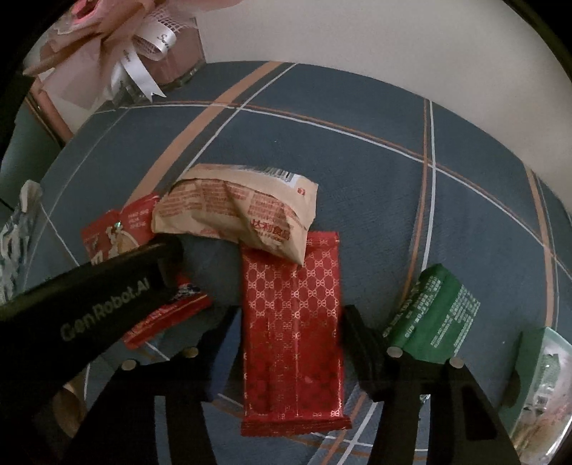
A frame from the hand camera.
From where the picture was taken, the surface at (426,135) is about eighteen centimetres away.
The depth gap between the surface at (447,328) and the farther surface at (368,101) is eleven centimetres.
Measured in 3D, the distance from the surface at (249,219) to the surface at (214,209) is two centimetres.
